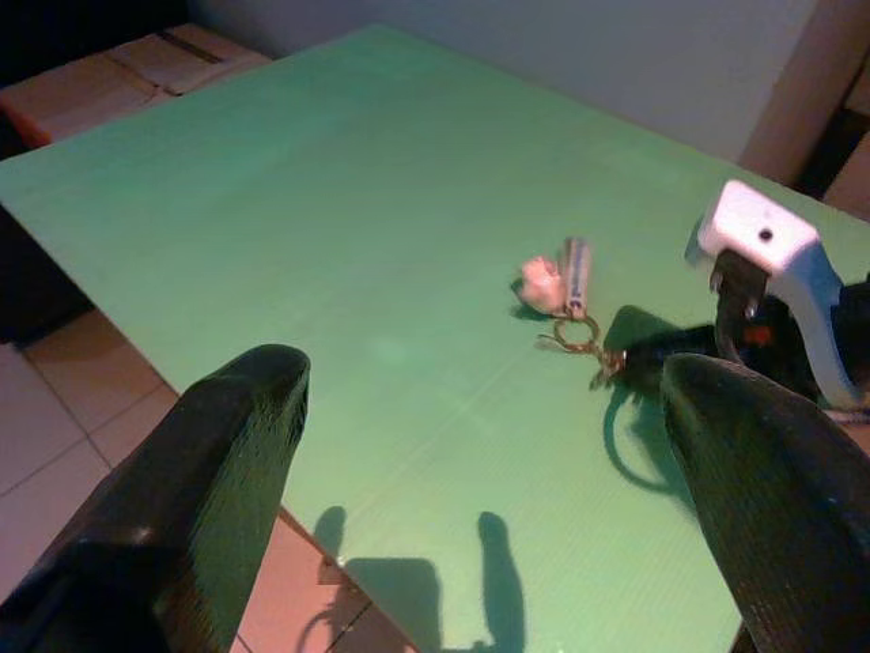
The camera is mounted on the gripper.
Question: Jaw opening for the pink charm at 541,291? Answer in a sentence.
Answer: The real width of the pink charm at 541,291 is roughly 2.6 centimetres.

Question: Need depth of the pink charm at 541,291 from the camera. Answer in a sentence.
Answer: In camera coordinates, the pink charm at 541,291 has a depth of 34.8 centimetres.

